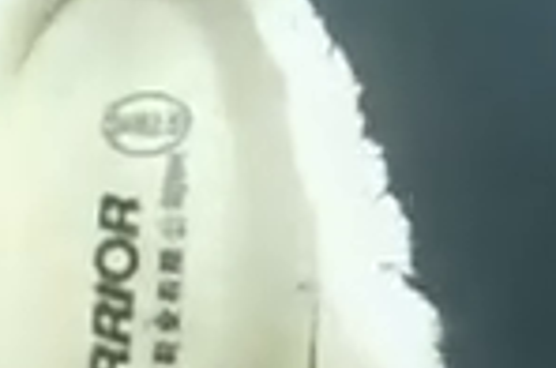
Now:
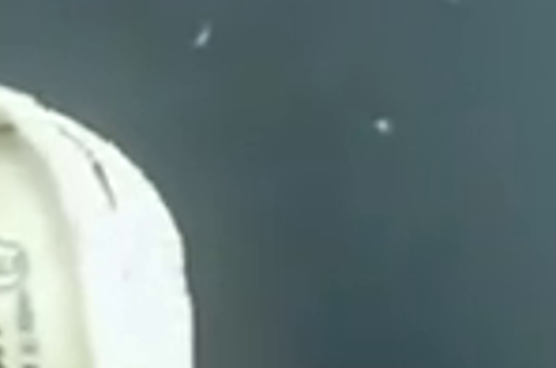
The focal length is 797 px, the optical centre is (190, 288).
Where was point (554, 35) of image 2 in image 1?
out of view
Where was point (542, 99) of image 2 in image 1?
out of view
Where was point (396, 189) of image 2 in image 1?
out of view
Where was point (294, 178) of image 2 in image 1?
[480, 89]
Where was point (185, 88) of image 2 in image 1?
out of view
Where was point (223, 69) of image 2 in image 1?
out of view
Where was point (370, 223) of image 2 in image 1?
out of view
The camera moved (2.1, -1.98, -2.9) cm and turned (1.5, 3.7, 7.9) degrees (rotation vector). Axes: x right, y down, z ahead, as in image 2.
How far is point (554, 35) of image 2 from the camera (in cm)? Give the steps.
Match in image 1: out of view, so can't triangulate
Depth ≈ 18.9 cm
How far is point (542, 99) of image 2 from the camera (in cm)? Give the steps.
Match in image 1: out of view, so can't triangulate
Depth ≈ 18.9 cm
